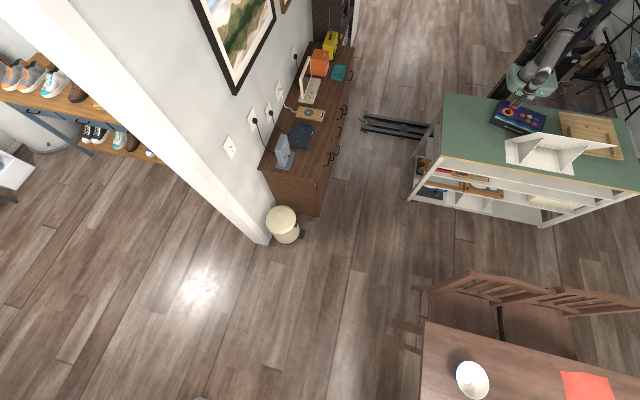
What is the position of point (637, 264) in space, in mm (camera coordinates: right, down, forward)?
(2791, 567, 2084)

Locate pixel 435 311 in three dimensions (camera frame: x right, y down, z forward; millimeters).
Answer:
(758, 732, 1556)

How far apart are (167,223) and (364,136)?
7.390ft

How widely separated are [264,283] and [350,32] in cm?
287.9

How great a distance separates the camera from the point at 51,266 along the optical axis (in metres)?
2.176

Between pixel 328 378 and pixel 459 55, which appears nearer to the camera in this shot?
pixel 328 378

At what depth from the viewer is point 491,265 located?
2.105 meters

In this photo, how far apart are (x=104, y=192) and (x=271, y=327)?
2.234m

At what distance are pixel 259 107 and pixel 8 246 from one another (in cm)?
290.5

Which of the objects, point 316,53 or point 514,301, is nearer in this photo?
point 514,301

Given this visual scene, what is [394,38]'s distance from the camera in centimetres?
340.5

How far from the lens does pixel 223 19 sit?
3.105 ft

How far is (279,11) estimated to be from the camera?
143.6 centimetres

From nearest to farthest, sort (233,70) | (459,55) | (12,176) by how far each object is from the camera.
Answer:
(233,70), (12,176), (459,55)

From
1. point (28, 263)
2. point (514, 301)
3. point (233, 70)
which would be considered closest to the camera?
point (233, 70)

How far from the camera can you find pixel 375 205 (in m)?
2.360

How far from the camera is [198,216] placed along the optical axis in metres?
2.349

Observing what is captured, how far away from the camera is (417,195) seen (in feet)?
7.642

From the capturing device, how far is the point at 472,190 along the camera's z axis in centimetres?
198.1

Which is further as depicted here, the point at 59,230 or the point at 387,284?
the point at 59,230

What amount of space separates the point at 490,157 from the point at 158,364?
2.904m

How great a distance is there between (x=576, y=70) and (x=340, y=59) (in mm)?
3349

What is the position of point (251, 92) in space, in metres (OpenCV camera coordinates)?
(-0.380, -0.596, 1.314)
